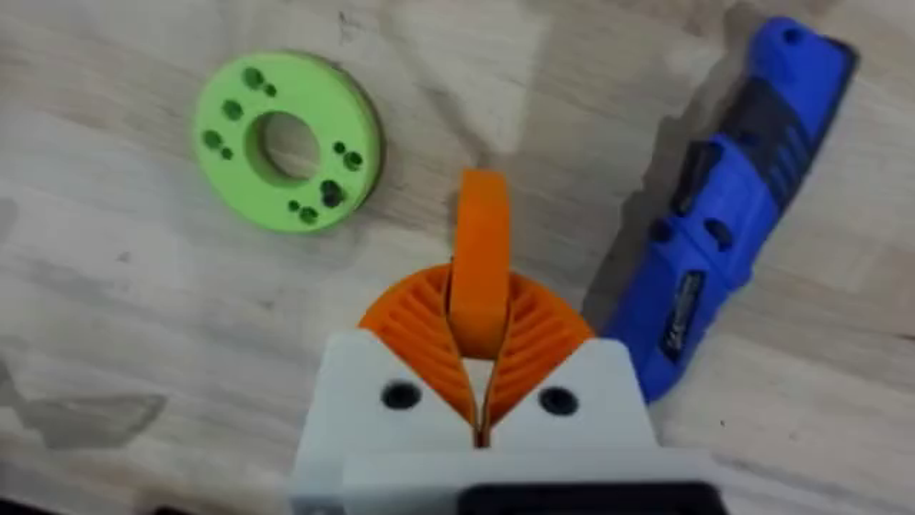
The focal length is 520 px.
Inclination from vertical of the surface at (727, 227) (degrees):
78 degrees
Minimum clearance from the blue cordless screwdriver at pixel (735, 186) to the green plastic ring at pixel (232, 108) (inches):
5.4 inches
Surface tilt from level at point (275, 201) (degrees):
1 degree
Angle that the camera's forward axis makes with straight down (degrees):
25 degrees
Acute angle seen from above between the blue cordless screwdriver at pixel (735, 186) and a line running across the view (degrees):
74 degrees
